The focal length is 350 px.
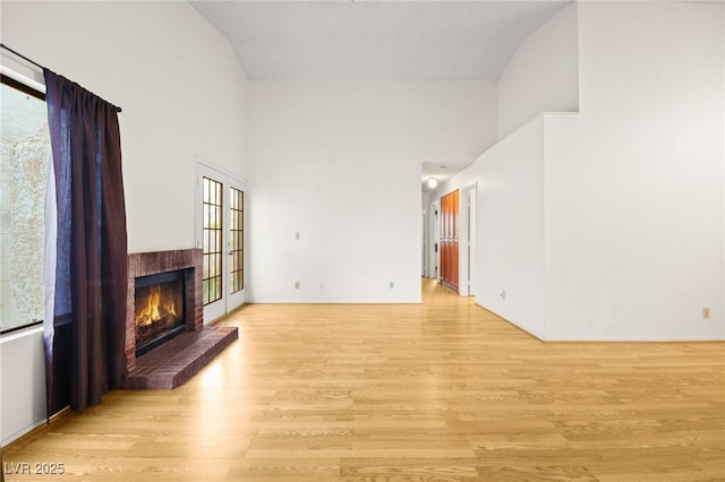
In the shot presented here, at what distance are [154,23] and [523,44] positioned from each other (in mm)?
4849

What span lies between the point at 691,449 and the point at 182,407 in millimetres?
3070

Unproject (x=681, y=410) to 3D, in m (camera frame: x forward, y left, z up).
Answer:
(2.39, -2.16, -1.15)

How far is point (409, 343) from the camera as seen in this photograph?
12.9 feet

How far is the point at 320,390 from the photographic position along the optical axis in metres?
2.68

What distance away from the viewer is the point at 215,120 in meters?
4.89

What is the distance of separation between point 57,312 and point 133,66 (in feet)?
7.21

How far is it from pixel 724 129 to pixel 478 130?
10.3 ft

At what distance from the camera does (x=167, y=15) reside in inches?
146

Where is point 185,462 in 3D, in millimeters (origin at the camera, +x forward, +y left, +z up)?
(1825, 915, -1143)

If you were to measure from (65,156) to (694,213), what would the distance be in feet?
19.7

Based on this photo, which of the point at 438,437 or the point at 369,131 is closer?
the point at 438,437

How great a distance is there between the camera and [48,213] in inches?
86.5

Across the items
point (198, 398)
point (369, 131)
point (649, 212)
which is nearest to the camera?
point (198, 398)

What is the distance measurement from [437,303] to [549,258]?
8.74 feet

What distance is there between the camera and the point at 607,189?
4.02 meters

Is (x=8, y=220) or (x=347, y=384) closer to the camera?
(x=8, y=220)

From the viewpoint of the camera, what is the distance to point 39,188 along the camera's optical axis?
7.42 feet

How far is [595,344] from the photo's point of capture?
389cm

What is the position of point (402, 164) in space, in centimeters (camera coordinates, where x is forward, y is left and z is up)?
(636, -72, 137)

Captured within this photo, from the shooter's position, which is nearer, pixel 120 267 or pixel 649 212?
pixel 120 267

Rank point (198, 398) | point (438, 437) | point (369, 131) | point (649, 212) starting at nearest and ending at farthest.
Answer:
1. point (438, 437)
2. point (198, 398)
3. point (649, 212)
4. point (369, 131)

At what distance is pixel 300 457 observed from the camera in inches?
73.3
